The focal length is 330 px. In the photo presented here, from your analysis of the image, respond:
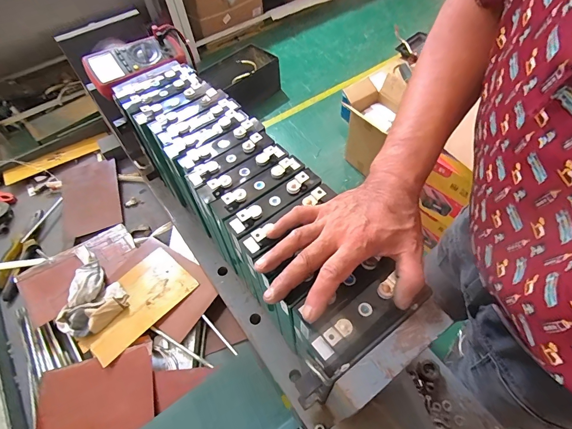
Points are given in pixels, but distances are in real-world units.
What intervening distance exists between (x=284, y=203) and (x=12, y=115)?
2.19m

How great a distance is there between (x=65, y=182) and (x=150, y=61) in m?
0.43

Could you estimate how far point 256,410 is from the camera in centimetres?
49.3

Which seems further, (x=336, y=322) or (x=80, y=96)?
(x=80, y=96)

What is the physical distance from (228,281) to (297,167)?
26.1 cm

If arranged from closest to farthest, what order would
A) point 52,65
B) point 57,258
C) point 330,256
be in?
1. point 330,256
2. point 57,258
3. point 52,65

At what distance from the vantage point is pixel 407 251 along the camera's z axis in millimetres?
326

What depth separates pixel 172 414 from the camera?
0.48 metres

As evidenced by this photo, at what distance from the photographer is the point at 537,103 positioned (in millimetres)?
211

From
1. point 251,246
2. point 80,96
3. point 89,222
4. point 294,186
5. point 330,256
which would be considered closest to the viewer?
point 330,256

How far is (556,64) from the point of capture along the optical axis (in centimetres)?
19.2

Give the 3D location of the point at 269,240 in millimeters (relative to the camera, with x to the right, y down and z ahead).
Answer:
(-19, 30, 375)

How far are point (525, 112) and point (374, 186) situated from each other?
0.15 m

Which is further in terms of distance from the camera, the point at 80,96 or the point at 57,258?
the point at 80,96

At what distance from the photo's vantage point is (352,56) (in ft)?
7.99

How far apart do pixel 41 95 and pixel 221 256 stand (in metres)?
1.98

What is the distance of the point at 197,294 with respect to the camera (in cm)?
62.2

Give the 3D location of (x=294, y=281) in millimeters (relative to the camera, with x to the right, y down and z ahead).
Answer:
(8, 67, 328)

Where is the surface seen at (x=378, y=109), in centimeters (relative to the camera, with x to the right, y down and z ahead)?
(44.5, -50.8, 159.1)

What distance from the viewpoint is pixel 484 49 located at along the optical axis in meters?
0.33

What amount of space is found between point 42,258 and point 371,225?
70.2 cm

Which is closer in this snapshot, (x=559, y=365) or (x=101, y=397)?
(x=559, y=365)

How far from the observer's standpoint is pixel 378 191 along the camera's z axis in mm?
346
